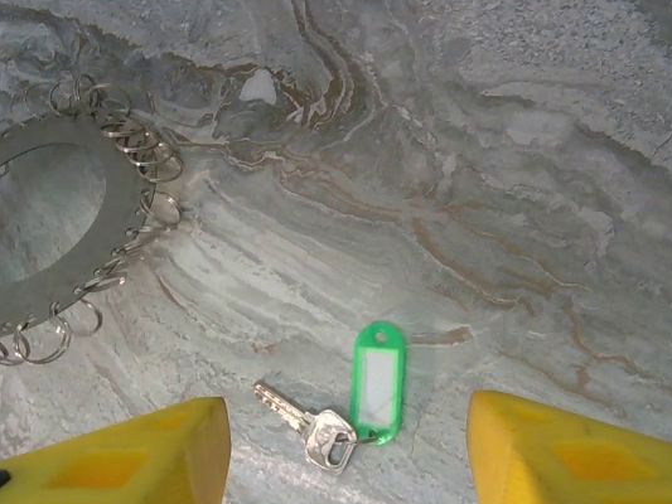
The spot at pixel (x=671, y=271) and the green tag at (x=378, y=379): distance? 4.6 in
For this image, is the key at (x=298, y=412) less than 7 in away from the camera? nope
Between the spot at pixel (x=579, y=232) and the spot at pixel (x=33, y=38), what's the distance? 13.4 in
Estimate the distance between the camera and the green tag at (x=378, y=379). 8.0 in
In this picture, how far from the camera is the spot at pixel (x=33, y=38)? 12.3 in
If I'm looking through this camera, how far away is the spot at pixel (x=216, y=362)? 9.3 in
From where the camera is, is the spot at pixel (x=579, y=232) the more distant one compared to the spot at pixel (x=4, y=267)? nope
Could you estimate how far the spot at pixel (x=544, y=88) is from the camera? 7.6 in
